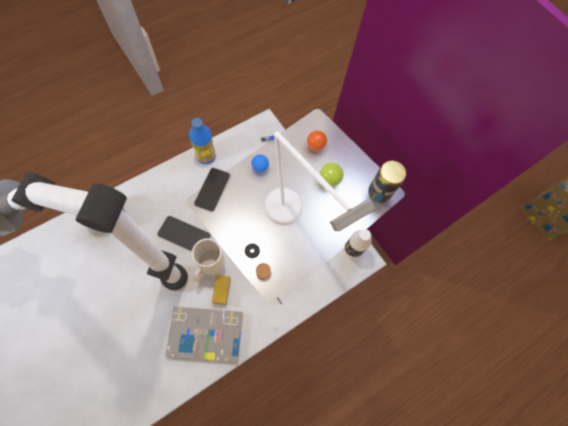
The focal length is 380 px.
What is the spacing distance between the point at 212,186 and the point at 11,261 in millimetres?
602

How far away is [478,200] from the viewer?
1.175m

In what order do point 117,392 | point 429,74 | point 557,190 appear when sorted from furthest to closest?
point 557,190 > point 429,74 > point 117,392

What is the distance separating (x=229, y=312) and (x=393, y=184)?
1.914 feet

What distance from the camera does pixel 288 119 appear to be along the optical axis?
7.294ft

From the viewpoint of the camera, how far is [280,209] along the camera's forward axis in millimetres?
1164

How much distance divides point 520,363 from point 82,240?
6.349ft

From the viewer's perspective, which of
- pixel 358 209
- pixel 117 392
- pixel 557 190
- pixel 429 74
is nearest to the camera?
pixel 358 209

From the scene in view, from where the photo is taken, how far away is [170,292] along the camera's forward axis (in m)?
1.075

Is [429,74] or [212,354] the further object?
[429,74]

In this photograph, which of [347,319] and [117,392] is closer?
[117,392]

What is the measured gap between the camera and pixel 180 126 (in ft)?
7.114

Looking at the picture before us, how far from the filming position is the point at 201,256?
111.3 cm

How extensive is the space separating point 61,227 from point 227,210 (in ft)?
1.602

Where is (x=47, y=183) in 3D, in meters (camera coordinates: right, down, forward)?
(-0.466, -0.059, 0.751)

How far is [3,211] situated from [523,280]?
216.5 cm

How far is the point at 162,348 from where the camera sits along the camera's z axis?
3.348ft

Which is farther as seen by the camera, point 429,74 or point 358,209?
point 429,74

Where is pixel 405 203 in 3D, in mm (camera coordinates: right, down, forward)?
(493, -38, 1552)

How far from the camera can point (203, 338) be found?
3.339ft

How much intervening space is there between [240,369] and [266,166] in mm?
1015

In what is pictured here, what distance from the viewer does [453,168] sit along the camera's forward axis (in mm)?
1201

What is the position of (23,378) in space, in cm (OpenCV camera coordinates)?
(-66.8, 42.4, 97.7)
